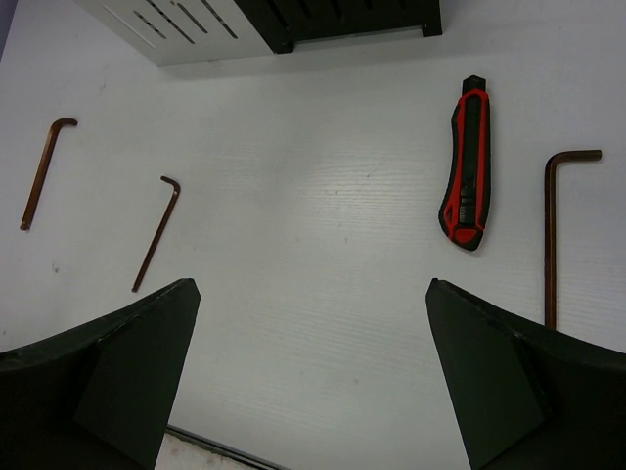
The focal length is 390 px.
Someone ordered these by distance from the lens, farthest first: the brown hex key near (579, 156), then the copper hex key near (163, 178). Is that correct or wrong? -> Wrong
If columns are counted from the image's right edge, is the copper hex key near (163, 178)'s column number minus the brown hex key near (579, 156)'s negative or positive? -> Positive
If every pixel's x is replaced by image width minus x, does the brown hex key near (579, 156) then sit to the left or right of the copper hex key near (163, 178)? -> Left
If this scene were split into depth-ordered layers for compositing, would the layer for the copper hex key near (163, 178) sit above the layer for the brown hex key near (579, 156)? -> No
